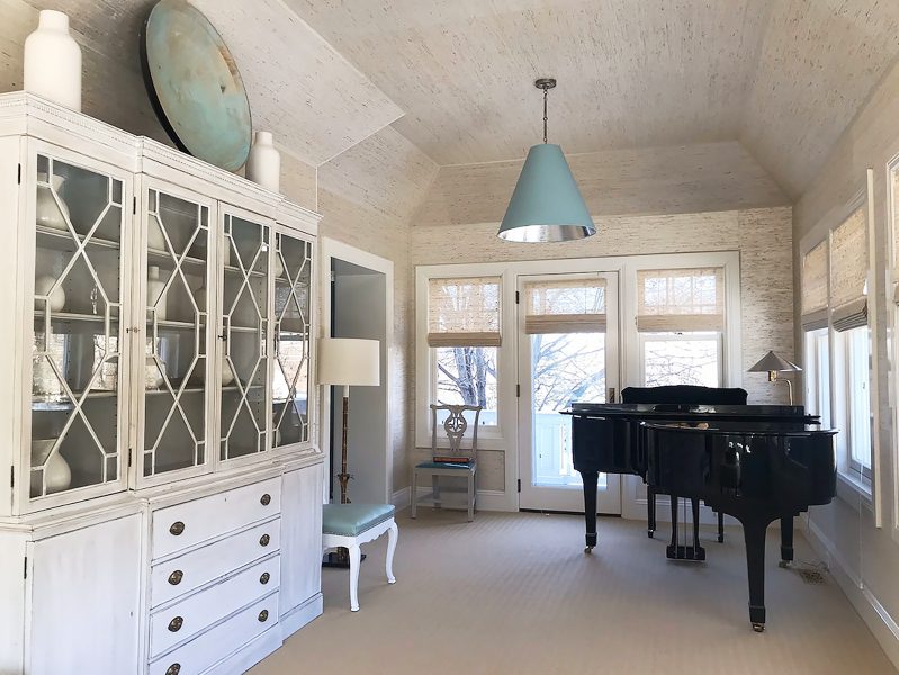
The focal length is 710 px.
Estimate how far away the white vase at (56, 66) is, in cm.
229.3
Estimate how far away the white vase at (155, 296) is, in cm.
261.9
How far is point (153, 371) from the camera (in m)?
2.604
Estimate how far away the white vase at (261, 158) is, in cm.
343.0
